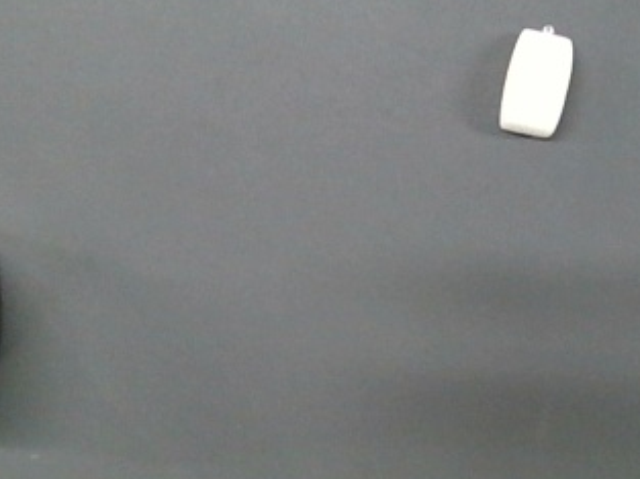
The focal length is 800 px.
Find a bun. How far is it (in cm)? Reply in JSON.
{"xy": [534, 86], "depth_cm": 48.4}
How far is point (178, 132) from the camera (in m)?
0.53
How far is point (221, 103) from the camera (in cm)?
52.5
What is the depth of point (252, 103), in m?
0.52
